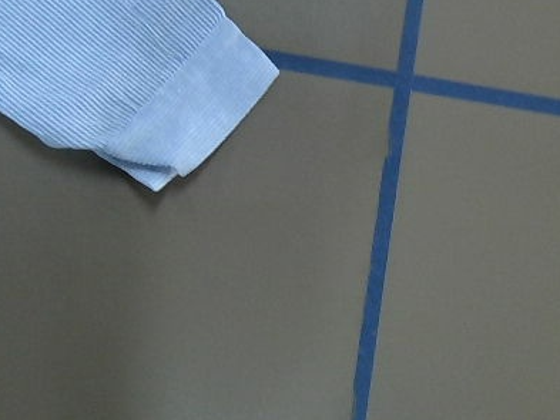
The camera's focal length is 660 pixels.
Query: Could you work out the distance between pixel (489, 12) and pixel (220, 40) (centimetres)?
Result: About 16.1 cm apart.
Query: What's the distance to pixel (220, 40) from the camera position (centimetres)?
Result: 37.4 cm.
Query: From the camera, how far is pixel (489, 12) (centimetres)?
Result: 39.6 cm.
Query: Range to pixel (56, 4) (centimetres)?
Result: Somewhere near 36.7 cm.
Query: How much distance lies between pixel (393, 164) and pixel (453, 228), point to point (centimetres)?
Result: About 5.1 cm, straight-line.
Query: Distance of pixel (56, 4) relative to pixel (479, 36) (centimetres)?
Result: ~24.5 cm
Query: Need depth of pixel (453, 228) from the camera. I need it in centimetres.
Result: Close to 38.8 cm.
